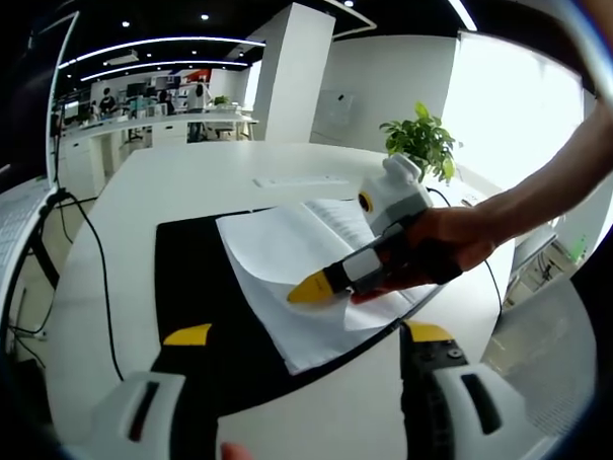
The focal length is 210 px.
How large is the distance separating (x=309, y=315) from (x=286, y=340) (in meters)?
0.044

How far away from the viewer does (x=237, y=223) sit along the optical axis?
363mm

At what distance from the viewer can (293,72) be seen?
2281mm

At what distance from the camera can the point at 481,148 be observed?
1651 mm

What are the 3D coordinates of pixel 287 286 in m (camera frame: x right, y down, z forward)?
(-0.024, 0.071, 0.263)

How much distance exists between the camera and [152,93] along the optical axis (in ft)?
10.268

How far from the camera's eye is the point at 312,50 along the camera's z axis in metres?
2.163

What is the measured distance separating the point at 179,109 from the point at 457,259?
5.047m

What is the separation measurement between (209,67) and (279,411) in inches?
310.90

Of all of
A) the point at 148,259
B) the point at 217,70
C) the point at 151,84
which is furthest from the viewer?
the point at 217,70

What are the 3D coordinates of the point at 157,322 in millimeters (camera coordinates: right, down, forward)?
(-163, 101, 176)

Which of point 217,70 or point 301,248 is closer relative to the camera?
point 301,248

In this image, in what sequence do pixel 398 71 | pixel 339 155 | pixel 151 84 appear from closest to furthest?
pixel 339 155, pixel 398 71, pixel 151 84

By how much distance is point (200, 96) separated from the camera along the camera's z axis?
335.9cm

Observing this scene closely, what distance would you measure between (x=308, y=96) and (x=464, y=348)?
3189mm

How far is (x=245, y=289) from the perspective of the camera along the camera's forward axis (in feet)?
0.812

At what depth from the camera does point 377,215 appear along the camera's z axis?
0.225 metres

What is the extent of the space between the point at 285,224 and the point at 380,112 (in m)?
2.939

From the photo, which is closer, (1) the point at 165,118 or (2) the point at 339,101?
(1) the point at 165,118

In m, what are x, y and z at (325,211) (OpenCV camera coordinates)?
(0.039, -0.038, 0.433)

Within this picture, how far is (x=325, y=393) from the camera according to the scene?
0.513 feet

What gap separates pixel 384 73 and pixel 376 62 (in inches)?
10.87
